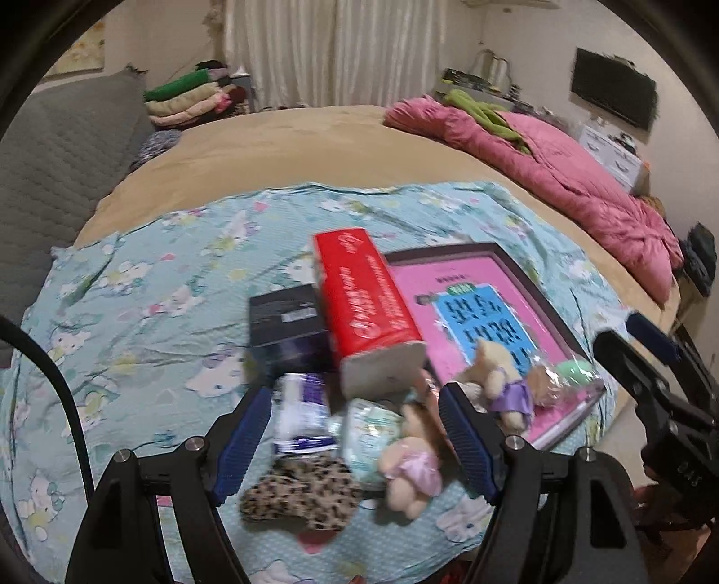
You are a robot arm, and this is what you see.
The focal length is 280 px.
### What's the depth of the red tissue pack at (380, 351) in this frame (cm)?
About 20.9 centimetres

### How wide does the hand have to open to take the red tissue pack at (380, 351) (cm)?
About 6.8 centimetres

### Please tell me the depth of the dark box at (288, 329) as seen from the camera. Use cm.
About 24.4 centimetres

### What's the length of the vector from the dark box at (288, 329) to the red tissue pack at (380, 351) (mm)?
About 89 millimetres

